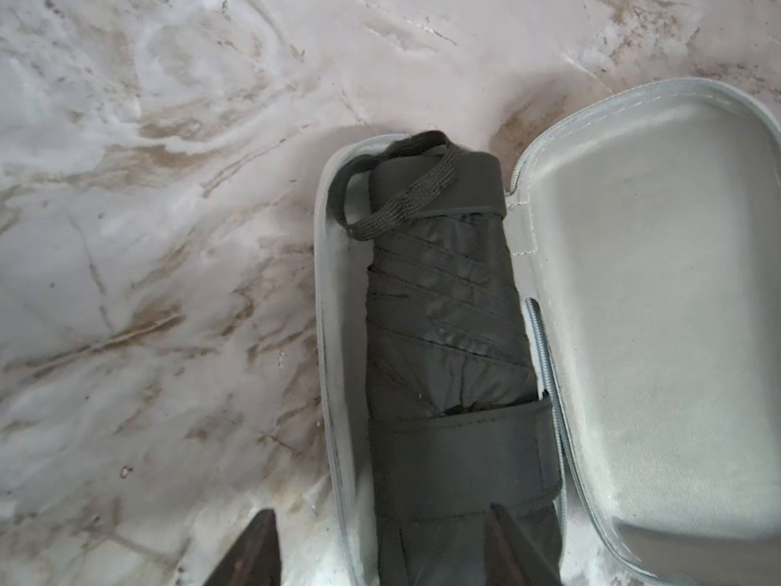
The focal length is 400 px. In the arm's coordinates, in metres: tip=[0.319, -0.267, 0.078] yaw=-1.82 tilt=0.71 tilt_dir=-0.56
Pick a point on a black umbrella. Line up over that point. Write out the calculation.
Black umbrella: pixel (445, 312)
Where the gripper would land: (344, 472)
Error right in the image ≈ 0.029 m
Error up in the image ≈ 0.055 m
Image right, in the arm's axes = (cos(yaw), sin(yaw)) = (cos(-1.82), sin(-1.82)) = (-0.247, -0.969)
Image up, in the arm's axes = (-sin(yaw), cos(yaw)) = (0.969, -0.247)
Move = error right * image right + error up * image up = 0.029 * (-0.247, -0.969) + 0.055 * (0.969, -0.247) = (0.046, -0.042) m
New position = tip + move = (0.319, -0.267) + (0.046, -0.042) = (0.365, -0.309) m
Length of the move = sqrt(0.046^2 + (-0.042)^2) = 0.062 m
Already lined up (within 0.02 m)? 0.062 >= 0.02, so no
